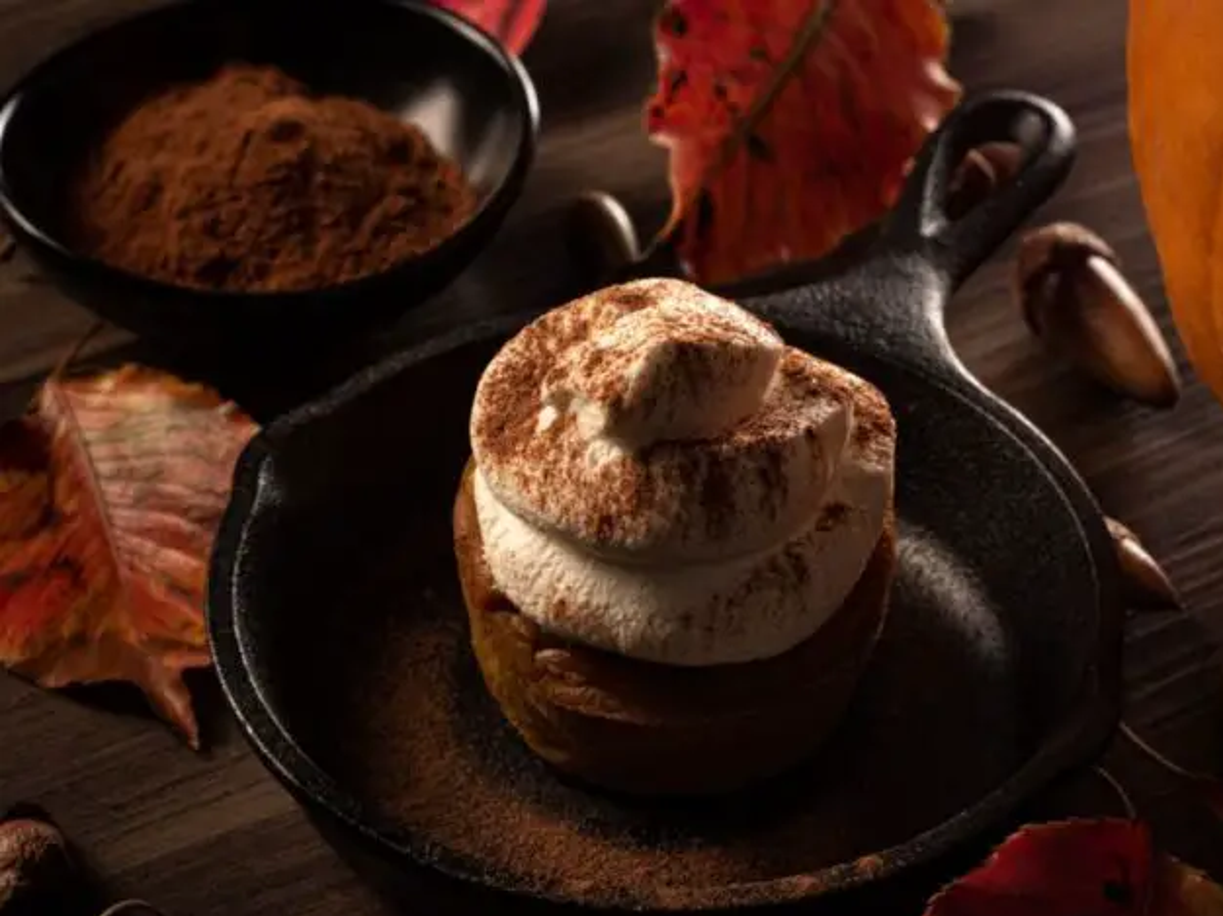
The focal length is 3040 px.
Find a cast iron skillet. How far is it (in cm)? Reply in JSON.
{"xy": [794, 842], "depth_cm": 44.7}
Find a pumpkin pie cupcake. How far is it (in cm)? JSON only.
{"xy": [674, 538], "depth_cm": 42.5}
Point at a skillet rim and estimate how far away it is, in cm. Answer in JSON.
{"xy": [737, 895], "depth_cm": 39.5}
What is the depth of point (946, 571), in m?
0.491
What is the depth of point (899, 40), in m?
0.543
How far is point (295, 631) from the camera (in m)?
0.469
